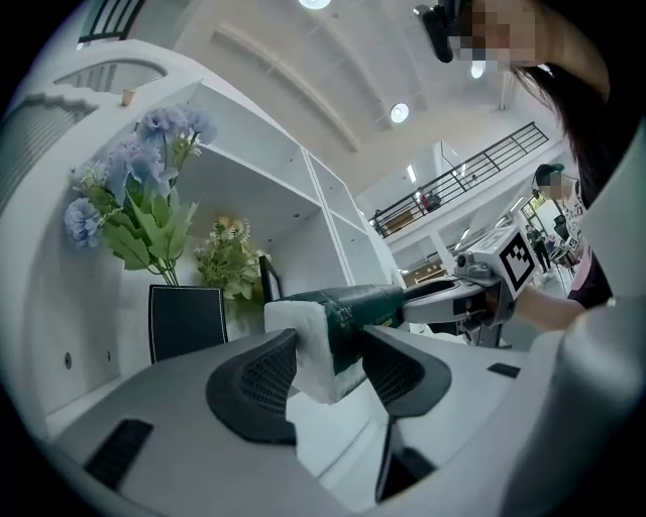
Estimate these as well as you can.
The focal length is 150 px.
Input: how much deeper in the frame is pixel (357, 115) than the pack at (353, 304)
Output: 346.9cm
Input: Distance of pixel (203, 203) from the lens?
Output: 24.3cm
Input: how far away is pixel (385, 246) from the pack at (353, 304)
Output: 228.7cm
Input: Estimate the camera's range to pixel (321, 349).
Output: 8.5cm
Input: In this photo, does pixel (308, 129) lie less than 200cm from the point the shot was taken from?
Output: No
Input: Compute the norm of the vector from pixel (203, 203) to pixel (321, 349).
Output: 32.5cm
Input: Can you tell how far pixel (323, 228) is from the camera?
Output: 35.9cm
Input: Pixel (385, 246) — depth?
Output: 220.6cm
